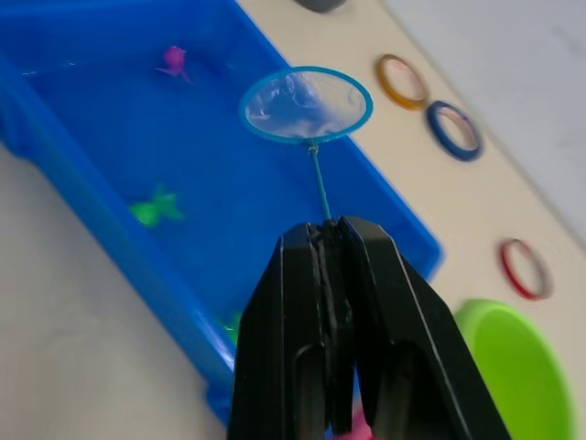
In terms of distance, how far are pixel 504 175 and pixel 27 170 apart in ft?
1.972

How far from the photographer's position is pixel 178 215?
0.245 m

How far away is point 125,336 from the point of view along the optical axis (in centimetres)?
20.6

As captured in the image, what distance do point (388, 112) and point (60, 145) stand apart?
41.3cm

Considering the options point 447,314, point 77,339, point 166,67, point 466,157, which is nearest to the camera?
point 447,314

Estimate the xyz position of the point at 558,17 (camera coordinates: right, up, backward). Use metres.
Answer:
(0.365, 0.275, -0.491)

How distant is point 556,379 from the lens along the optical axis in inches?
12.57

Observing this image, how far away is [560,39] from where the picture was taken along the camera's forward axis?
0.498m

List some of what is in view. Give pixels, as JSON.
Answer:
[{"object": "small round blue-rimmed net", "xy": [306, 104]}]

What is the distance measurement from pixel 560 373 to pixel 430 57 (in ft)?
1.624

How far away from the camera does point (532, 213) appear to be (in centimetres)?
54.2

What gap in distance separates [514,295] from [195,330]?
1.309 feet

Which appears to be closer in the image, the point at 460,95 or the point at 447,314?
the point at 447,314

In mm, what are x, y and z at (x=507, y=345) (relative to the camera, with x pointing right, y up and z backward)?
(202, -121, -335)

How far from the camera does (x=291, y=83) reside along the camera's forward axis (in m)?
0.203

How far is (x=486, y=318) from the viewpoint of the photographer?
1.109 feet

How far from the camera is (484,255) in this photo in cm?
43.6

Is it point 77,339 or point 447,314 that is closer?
point 447,314
